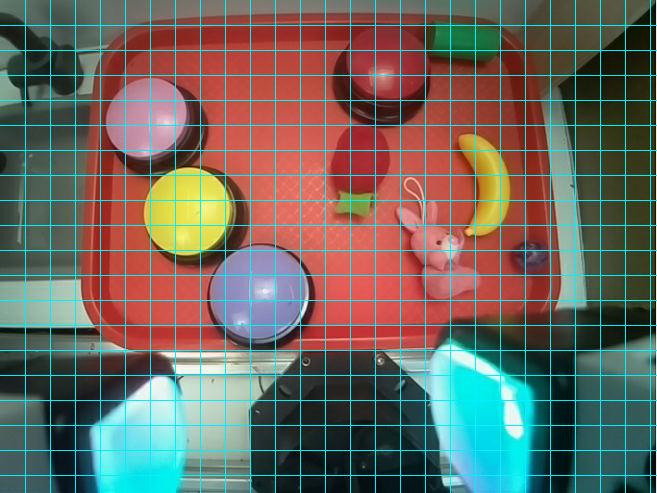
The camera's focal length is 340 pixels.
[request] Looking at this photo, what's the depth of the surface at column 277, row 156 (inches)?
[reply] 12 in
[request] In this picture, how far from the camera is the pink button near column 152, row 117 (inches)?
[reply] 11 in
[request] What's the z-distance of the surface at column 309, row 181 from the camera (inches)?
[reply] 12 in
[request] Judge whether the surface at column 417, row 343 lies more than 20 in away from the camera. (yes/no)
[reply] no
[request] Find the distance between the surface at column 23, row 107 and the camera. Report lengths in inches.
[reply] 13 in
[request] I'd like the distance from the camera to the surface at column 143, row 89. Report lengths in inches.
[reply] 11 in
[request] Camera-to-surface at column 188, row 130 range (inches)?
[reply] 11 in
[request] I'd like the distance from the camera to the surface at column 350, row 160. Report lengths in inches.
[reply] 11 in
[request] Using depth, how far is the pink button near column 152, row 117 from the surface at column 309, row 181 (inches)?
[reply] 6 in
